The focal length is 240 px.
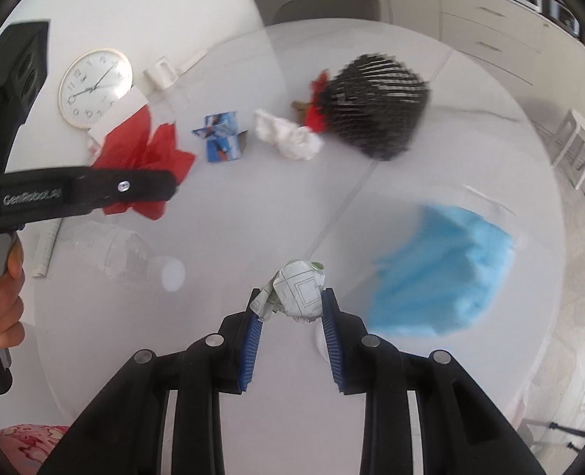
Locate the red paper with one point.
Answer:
[145, 155]

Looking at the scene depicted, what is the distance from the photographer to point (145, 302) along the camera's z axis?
0.226 metres

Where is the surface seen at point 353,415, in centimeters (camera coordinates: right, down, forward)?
(4.5, 13.1, 13.6)

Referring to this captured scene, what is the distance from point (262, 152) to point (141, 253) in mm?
200

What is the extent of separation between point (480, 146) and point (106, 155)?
0.349m

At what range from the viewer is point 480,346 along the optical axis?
12.8cm

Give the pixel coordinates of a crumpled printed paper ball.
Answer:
[298,291]

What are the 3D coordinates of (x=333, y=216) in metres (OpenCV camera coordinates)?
(0.037, -0.019, 0.213)

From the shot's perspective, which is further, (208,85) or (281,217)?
(208,85)

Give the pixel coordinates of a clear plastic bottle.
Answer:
(125, 252)

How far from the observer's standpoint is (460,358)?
0.130m

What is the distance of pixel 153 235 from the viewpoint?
266 mm

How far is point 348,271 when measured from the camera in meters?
0.187

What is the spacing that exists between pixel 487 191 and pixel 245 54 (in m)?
0.628

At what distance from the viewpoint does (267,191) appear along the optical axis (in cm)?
24.5

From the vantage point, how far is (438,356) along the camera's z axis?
0.061 m

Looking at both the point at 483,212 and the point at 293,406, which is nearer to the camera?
the point at 293,406

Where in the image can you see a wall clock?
(95, 85)

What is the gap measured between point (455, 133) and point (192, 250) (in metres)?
0.332

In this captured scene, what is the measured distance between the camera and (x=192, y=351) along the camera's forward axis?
0.216 feet

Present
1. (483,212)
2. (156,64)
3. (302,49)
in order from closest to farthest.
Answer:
(483,212)
(302,49)
(156,64)
